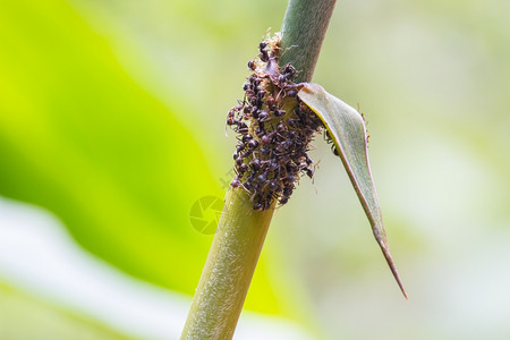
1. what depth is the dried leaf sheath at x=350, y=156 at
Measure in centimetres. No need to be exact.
20 centimetres
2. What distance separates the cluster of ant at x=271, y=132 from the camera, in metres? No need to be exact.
0.22 metres
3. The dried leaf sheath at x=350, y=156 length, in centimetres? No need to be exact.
5 centimetres
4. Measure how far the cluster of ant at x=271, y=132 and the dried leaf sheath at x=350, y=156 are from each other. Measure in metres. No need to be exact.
0.03 metres
